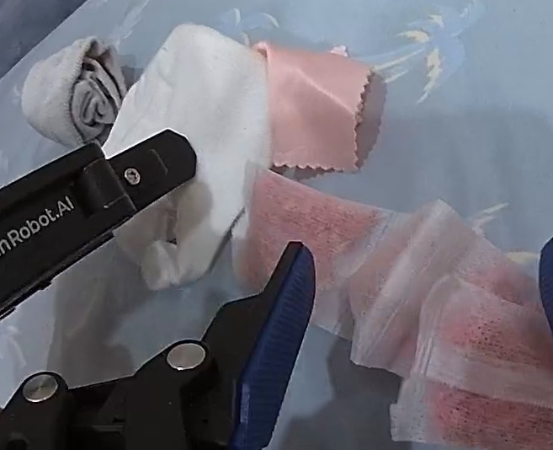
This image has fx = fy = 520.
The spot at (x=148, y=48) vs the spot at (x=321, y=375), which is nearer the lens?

the spot at (x=321, y=375)

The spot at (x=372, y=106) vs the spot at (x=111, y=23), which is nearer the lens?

the spot at (x=372, y=106)

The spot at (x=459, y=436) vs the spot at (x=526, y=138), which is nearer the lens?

the spot at (x=459, y=436)

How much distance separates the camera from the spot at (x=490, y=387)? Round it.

10 centimetres

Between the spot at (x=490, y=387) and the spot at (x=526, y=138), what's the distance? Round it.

7 centimetres

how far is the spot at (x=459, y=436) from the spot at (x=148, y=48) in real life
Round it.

25 centimetres

